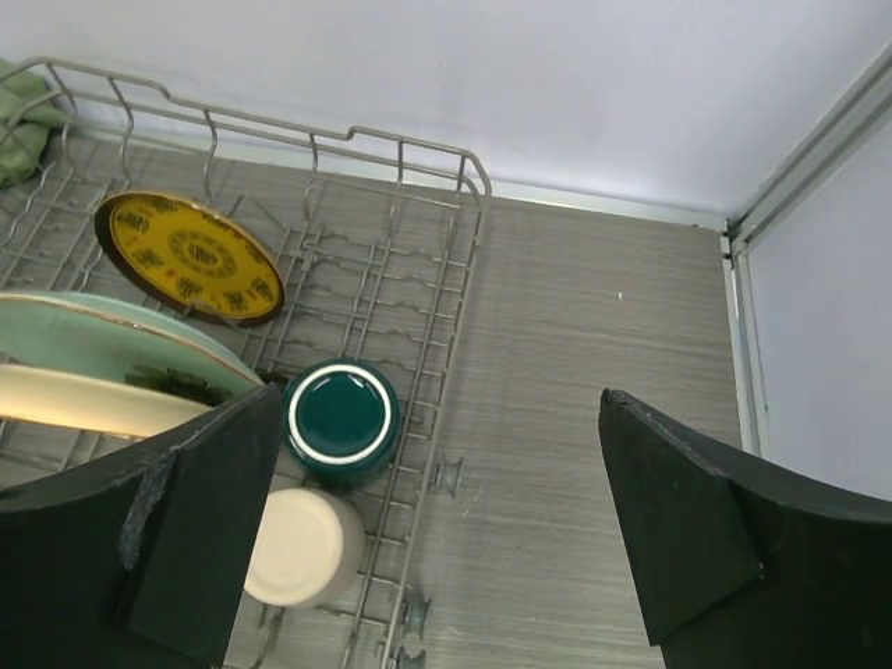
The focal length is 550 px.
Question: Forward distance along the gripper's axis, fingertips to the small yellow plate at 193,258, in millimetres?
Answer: That'd be 251 millimetres.

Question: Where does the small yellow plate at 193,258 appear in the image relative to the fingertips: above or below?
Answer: In the image, the small yellow plate at 193,258 is above the fingertips.

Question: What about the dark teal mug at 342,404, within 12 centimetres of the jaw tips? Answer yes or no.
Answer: No.

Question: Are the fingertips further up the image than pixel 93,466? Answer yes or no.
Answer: Yes.

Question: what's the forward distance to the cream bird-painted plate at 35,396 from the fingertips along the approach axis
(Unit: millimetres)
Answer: About 67 millimetres.

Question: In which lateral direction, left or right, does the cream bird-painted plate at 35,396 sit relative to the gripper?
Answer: Going by the photo, left.

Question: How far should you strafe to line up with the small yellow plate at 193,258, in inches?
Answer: Estimate: 8.2 inches to the left.

